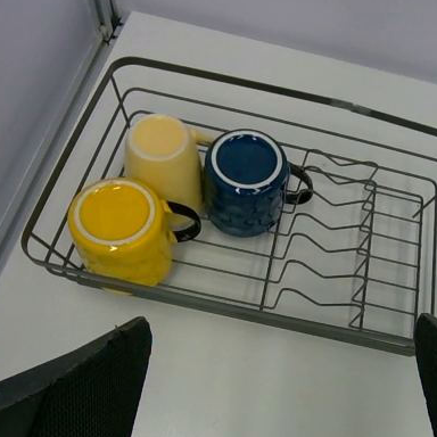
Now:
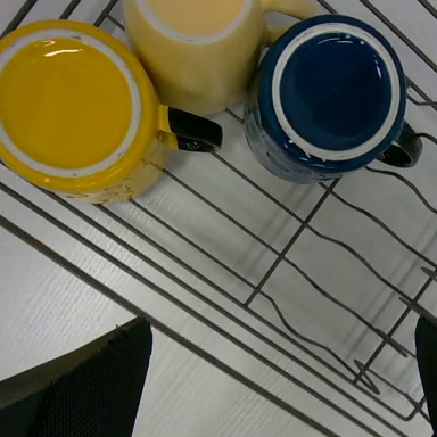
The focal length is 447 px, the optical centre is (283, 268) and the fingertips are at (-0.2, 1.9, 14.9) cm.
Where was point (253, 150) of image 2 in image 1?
[222, 230]
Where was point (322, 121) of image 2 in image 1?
[245, 173]
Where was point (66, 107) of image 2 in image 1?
[114, 213]
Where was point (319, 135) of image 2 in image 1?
[247, 179]
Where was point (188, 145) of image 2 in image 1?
[183, 237]
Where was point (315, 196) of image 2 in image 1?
[270, 240]
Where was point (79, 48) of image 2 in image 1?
[112, 186]
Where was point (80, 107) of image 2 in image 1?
[121, 210]
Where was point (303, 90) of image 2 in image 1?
[230, 163]
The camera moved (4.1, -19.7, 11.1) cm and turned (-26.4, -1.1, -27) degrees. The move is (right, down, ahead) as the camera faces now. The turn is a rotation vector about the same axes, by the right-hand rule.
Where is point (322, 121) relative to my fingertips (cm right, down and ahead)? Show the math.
In image 1: (245, 173)
Lens distortion: small
With the camera's turn undone = (245, 173) rotated by (26.4, 1.1, 27) degrees = (361, -84)
Parallax in y = -84 − 121 = -205 px
Pixels from centre = -84 − 268 = -352 px
Depth = (focal length × move down − pixels from centre × move ahead) ÷ parallax = (447 × (-19.7) − (-352) × 11.1) ÷ (-205) = (-8805.9 − (-3907.2)) ÷ (-205) = -4898.7 ÷ (-205) = 23.9 cm
Right of the camera = (x − centre x) × depth ÷ focal length = (322 − 283) × 23.9 ÷ 447 = 2.1 cm
Down from the camera = (y − centre y) × depth ÷ focal length = (121 − 268) × 23.9 ÷ 447 = -7.9 cm
From the fingertips = (right, down, depth) − fingertips = (2.1, -7.9, 23.9) − (-0.2, 1.9, 14.9) = (2.3, -9.8, 9.0) cm
Between the fingers? no
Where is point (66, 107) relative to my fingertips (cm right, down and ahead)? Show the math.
In image 1: (114, 213)
Lens distortion: small
With the camera's turn undone = (114, 213) rotated by (26.4, 1.1, 27) degrees = (194, -111)
Parallax in y = -111 − 107 = -218 px
Pixels from centre = -111 − 268 = -379 px
Depth = (focal length × move down − pixels from centre × move ahead) ÷ parallax = (447 × (-19.7) − (-379) × 11.1) ÷ (-218) = (-8805.9 − (-4206.9)) ÷ (-218) = -4599 ÷ (-218) = 21.1 cm
Right of the camera ≈ -10.4 cm
Down from the camera ≈ -7.7 cm
From the fingertips = (right, down, depth) − fingertips = (-10.4, -7.7, 21.1) − (-0.2, 1.9, 14.9) = (-10.2, -9.6, 6.2) cm
Between the fingers? no
